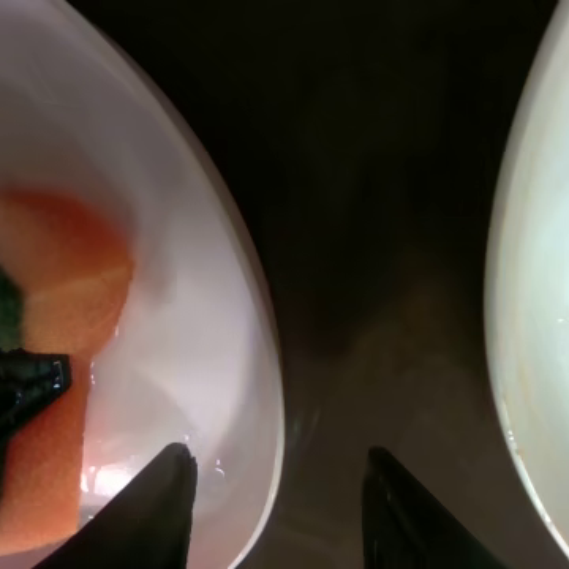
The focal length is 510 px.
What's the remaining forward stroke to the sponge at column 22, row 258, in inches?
~1.2in

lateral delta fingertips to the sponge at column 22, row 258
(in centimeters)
Left 5.4cm

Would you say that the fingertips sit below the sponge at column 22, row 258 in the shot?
Yes

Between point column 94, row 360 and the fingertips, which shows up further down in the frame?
The fingertips

